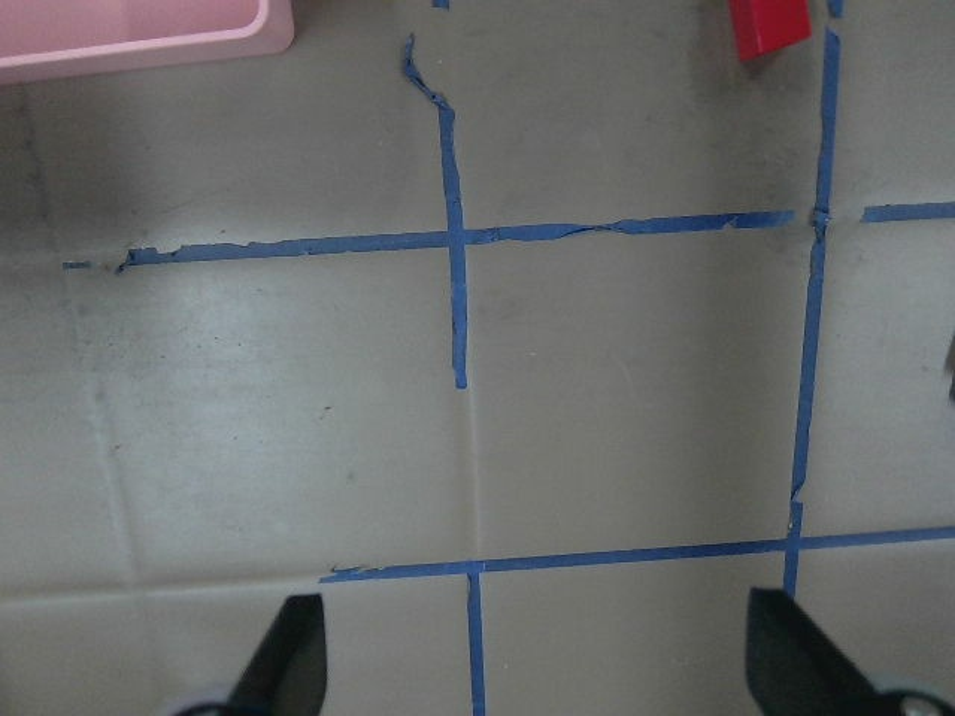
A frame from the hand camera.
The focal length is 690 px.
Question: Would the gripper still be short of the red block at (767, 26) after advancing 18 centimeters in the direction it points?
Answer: yep

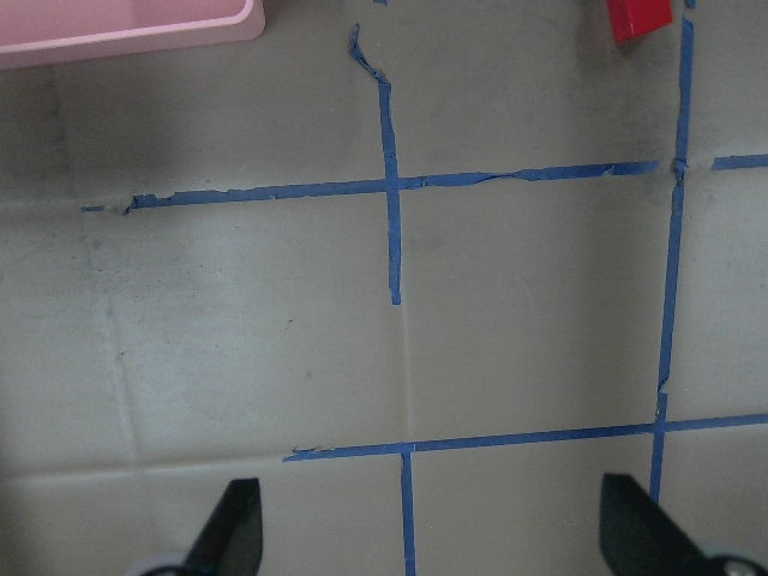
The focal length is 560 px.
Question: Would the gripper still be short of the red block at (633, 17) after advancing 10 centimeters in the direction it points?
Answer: yep

